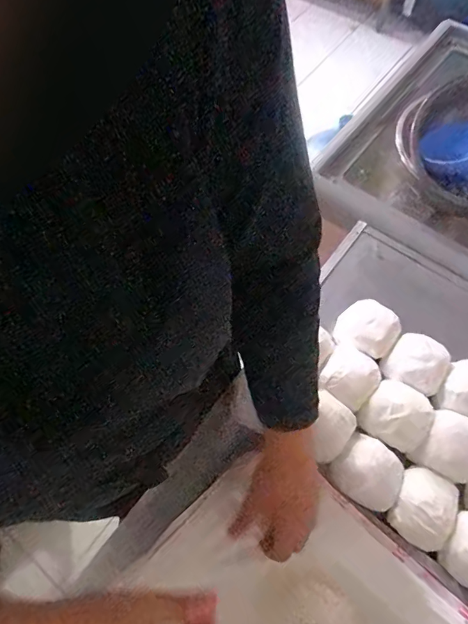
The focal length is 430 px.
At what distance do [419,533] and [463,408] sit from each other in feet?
0.535

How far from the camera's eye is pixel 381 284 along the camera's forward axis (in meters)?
0.656

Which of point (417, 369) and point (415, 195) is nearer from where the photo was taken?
point (417, 369)

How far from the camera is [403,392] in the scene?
0.549 meters

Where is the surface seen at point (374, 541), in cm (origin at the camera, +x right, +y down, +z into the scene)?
(16.4, 26.6, 49.7)

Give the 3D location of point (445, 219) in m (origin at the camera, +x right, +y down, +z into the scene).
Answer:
(0.357, -0.156, 0.722)

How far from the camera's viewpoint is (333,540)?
50.2 cm

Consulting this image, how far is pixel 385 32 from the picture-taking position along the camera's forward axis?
6.169 ft

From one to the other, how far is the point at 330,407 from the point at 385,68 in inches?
75.57

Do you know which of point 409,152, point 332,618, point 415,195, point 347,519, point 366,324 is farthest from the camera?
point 415,195

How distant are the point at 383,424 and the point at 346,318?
0.490 feet

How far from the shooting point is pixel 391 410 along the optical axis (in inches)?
20.88

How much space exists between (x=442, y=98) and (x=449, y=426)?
67.5 cm

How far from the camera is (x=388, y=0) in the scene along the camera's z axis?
1.862 metres

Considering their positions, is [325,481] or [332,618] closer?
[332,618]

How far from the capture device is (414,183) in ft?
2.412

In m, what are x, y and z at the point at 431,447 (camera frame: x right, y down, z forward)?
(0.240, 0.165, 0.520)

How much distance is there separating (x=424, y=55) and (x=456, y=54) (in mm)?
86

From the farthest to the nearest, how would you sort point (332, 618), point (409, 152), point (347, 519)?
point (409, 152)
point (347, 519)
point (332, 618)

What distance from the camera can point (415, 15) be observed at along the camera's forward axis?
5.915 feet

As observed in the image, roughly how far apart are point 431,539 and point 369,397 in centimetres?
16.8

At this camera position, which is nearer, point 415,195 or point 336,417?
point 336,417

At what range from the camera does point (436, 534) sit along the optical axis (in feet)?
1.563
